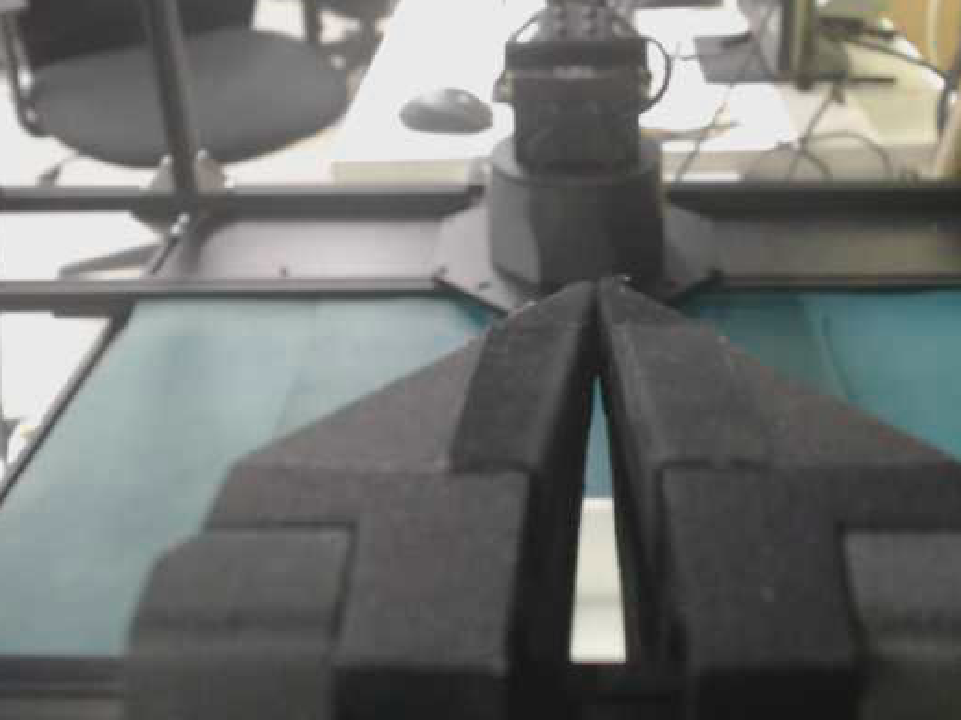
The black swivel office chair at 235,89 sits 2.149 m from the camera.
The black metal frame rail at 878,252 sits 0.887 m from the camera.
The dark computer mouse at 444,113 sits 1.300 m from the camera.
